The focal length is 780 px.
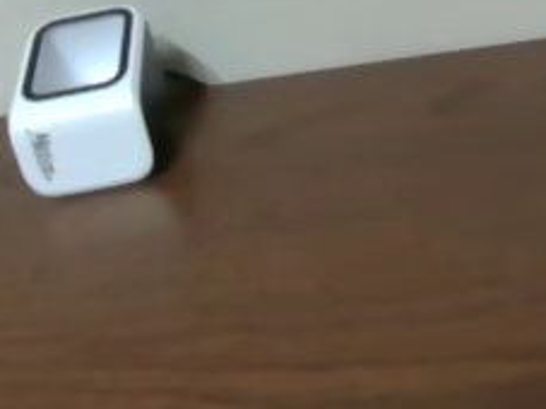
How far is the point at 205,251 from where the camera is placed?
0.447 meters

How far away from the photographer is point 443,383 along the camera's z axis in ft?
1.055

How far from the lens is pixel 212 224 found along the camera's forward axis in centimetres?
46.8

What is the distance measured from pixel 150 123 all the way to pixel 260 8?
5.23 inches

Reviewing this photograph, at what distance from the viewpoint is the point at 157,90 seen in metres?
0.564

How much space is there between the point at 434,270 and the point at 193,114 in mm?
284

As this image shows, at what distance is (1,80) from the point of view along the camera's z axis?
65.9cm

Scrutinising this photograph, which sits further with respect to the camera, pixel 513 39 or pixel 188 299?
pixel 513 39

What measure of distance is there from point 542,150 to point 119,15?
295 mm

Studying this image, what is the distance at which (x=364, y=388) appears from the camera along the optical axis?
0.332 meters

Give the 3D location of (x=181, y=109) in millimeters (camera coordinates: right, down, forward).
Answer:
(-69, -74, 618)

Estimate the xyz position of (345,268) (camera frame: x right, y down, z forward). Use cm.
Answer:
(3.8, 3.2, 40.3)

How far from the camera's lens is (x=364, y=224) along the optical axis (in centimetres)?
43.0

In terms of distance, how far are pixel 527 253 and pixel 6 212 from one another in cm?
34.1

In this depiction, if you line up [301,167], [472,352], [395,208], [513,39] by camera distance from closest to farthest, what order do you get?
[472,352] < [395,208] < [301,167] < [513,39]

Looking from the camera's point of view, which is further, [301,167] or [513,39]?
[513,39]

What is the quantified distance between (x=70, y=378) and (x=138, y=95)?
186mm

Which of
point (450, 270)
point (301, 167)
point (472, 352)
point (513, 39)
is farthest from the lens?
point (513, 39)

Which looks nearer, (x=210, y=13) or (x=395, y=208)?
(x=395, y=208)

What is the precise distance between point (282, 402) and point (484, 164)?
19.8 cm

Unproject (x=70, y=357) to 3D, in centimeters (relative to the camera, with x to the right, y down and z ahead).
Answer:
(-9.6, 7.3, 39.8)

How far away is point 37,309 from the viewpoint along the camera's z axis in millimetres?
440

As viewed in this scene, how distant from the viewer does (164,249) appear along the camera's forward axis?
458mm
